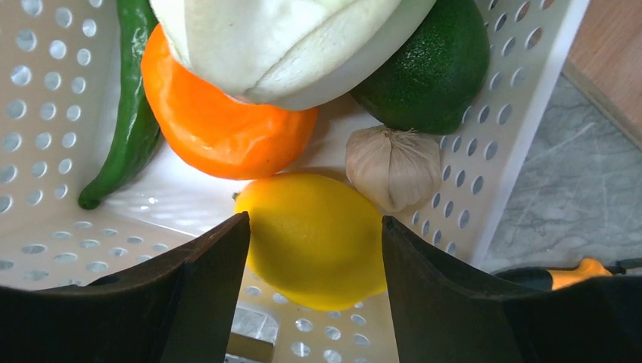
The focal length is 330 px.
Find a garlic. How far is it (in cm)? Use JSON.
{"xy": [393, 158], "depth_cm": 15.7}
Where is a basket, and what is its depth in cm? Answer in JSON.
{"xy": [67, 245], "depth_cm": 16.1}
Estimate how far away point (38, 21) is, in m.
0.139
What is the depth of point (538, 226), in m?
0.210
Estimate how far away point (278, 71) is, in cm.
8.4
